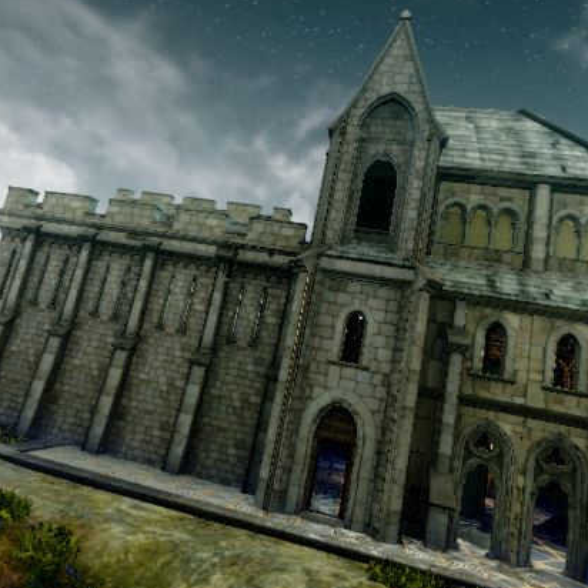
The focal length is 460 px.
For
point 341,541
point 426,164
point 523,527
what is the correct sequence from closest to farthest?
point 341,541
point 523,527
point 426,164

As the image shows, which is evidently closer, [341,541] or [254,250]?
[341,541]

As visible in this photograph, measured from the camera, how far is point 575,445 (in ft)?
50.2

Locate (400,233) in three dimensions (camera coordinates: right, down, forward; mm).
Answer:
(3823, -2220, 16760)

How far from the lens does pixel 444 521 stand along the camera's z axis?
14.7 m

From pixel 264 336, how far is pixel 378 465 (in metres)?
6.67

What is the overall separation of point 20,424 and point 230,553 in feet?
39.9

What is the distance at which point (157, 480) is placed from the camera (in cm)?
1576

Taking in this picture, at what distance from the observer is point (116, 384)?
60.2ft

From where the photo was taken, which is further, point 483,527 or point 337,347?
point 483,527

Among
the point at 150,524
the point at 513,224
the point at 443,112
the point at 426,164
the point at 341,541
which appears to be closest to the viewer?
the point at 150,524

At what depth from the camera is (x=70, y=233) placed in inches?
817

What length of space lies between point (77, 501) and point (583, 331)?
55.4 feet

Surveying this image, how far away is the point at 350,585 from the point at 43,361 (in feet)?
50.4

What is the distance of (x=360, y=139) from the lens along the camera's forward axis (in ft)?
59.7

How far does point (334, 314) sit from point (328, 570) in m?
8.11

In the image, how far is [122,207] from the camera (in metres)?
20.7

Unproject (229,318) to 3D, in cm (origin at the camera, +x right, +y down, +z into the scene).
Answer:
(-276, 103, 1913)

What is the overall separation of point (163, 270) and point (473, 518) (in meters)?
16.3

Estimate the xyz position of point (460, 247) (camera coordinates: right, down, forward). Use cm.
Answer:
(665, -189, 1872)

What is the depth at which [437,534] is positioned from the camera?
48.1ft

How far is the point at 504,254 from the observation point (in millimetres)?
18451
